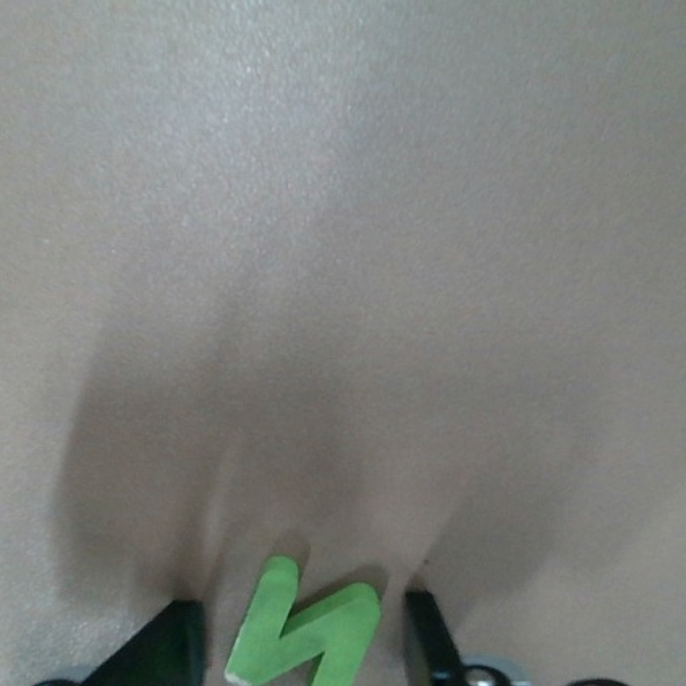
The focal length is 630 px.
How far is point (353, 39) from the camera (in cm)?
12.9
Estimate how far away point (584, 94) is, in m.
0.134
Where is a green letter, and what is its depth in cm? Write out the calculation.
Pixel: (334, 630)
Endpoints: (247, 616), (363, 655)
Size in pixels = sqrt((363 - 247)^2 + (655 - 616)^2) = 122 px
Physical size ≈ 2.9 cm
Distance = focal length * physical size / size in pixels = 630 * 2.9 / 122 = 15.0 cm
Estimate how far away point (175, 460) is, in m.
0.143
